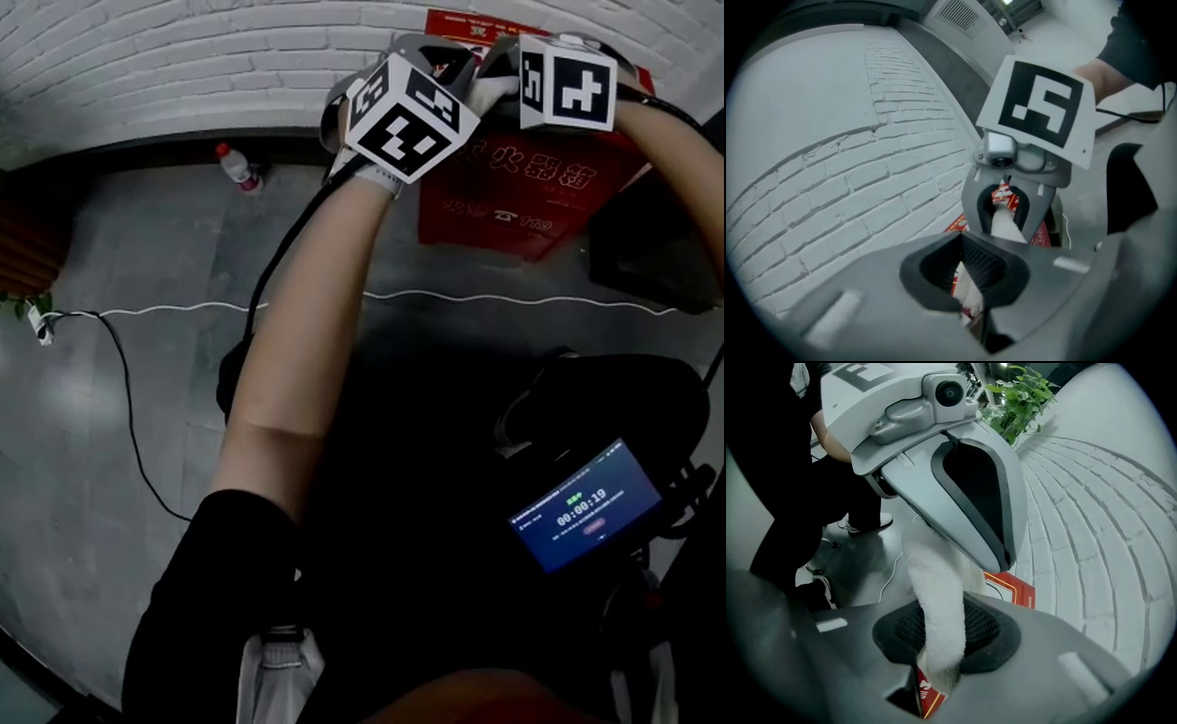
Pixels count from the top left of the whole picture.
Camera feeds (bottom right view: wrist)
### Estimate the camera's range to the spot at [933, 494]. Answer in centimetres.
6.5 cm

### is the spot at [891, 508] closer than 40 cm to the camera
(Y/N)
N

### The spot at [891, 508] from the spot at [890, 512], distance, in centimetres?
4.7 cm

